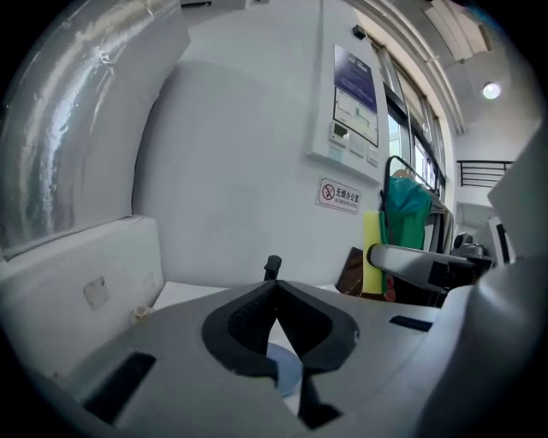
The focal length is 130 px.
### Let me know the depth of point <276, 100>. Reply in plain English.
The depth is 40.3 cm.

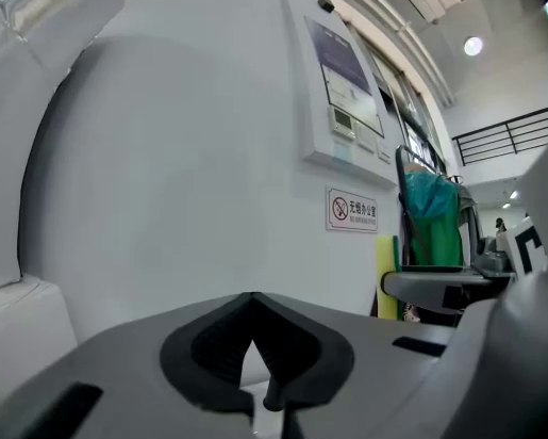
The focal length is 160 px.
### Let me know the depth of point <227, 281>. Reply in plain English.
The depth is 28.9 cm.

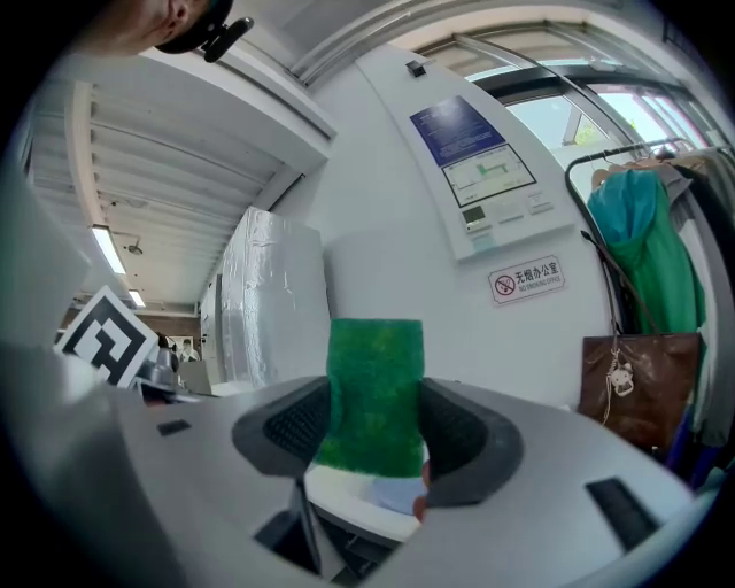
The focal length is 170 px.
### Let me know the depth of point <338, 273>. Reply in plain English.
The depth is 87.6 cm.

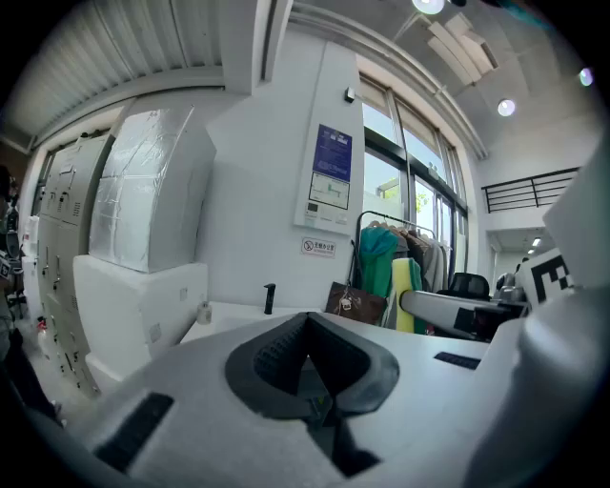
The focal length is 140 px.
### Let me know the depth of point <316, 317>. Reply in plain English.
The depth is 9.7 cm.

